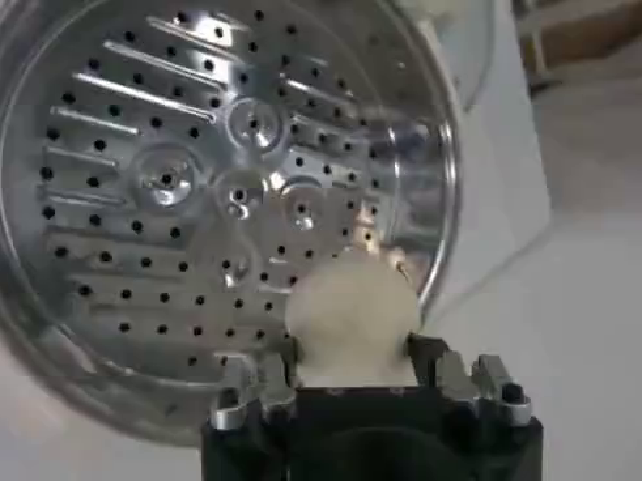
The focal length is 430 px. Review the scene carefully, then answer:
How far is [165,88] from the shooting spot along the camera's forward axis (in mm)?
281

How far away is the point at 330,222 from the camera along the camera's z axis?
0.347 m

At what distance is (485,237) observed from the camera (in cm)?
65.1

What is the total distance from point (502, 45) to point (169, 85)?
20.58 inches

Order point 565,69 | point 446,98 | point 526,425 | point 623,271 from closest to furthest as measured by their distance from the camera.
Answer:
point 526,425, point 446,98, point 623,271, point 565,69

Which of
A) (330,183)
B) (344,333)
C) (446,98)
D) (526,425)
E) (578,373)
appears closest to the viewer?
(526,425)

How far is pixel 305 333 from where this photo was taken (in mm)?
194

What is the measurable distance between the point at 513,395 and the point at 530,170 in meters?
0.638

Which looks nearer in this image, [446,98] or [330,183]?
[446,98]

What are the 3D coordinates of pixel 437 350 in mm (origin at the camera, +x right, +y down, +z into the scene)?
(48, 45, 172)

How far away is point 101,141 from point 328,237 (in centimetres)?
17.4

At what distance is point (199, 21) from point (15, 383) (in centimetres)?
23.9

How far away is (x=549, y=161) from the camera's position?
1.019 meters

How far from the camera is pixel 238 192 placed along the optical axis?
1.025ft

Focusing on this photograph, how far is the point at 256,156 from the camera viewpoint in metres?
0.315

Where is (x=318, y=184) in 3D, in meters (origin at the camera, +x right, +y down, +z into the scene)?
(-0.002, -0.044, 0.338)

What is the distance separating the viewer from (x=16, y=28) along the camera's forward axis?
18.6cm

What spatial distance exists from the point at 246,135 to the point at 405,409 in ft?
0.775

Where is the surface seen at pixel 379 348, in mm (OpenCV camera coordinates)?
(27, 48, 190)

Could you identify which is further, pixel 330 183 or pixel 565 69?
pixel 565 69

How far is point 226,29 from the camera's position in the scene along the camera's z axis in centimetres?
29.5

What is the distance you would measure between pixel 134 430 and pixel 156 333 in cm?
8.0

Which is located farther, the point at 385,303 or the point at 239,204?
the point at 239,204
